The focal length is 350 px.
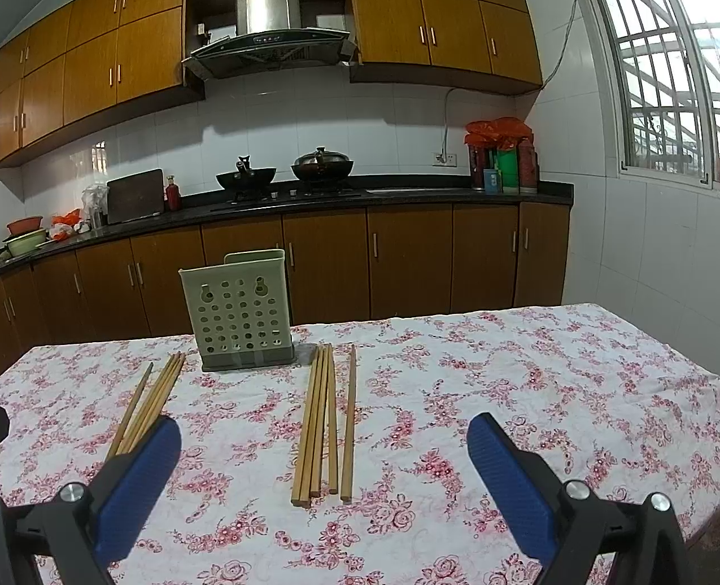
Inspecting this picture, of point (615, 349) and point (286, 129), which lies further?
point (286, 129)

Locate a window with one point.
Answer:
(666, 95)

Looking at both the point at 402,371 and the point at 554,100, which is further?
the point at 554,100

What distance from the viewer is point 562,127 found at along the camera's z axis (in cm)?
160.2

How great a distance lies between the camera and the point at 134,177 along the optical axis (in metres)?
1.782

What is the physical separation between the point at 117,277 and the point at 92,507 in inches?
71.70

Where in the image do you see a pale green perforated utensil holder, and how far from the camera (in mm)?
(243,313), 421 mm

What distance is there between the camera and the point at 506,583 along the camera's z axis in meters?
0.157

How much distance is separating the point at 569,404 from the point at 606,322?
0.338 meters

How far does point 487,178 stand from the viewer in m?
1.889

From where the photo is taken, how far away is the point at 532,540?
0.062 meters

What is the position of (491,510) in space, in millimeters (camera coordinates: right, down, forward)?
(109, 168, 220)

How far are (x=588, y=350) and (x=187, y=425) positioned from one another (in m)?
0.571

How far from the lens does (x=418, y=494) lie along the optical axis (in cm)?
24.4

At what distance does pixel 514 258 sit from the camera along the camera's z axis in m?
1.723

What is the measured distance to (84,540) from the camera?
0.039 metres

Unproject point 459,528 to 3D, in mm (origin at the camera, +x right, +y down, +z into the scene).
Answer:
(80, 173, 208)

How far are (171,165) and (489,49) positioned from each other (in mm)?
2045

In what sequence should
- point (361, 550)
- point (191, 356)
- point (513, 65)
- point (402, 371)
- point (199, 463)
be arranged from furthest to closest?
point (513, 65) → point (191, 356) → point (402, 371) → point (199, 463) → point (361, 550)
